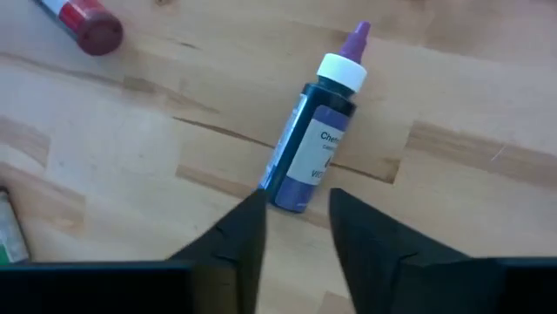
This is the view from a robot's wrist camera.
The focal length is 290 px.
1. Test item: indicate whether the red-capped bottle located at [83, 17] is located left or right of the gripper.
left
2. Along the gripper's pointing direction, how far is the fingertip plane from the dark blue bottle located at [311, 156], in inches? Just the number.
2.4
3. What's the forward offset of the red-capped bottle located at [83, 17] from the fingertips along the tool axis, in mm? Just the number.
125
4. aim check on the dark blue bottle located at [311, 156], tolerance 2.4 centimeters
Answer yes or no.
yes
